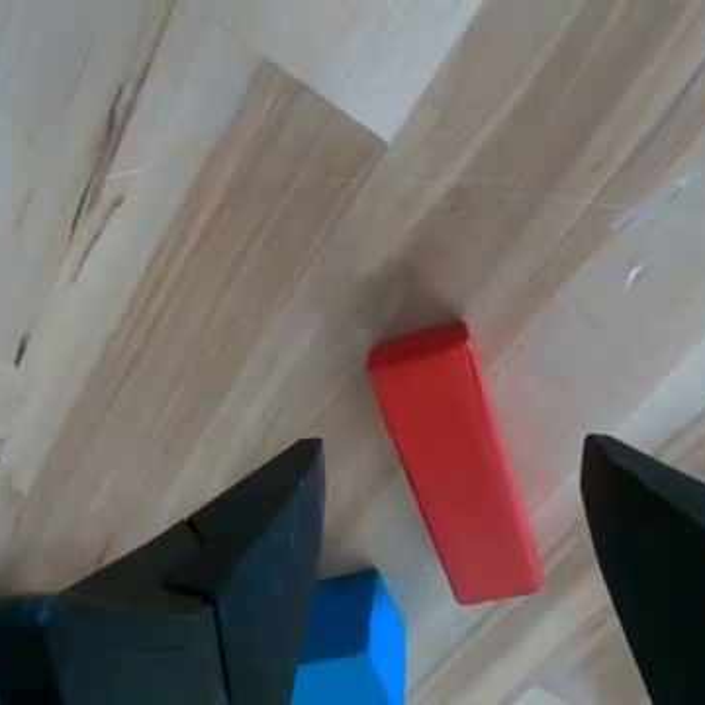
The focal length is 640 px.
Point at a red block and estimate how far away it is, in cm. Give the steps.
Pixel: (423, 365)
Endpoints: (410, 482), (503, 453)
Span in the image = √((503 - 410)² + (482 - 453)²) = 97 px
True span ≈ 2.4 cm
Distance = focal length × true span / span in the image = 640 × 2.4 / 97 = 15.8 cm
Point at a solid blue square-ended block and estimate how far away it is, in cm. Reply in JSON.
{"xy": [351, 672], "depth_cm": 16.7}
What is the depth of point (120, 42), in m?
0.133
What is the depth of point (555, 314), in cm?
15.6
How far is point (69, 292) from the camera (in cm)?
15.8
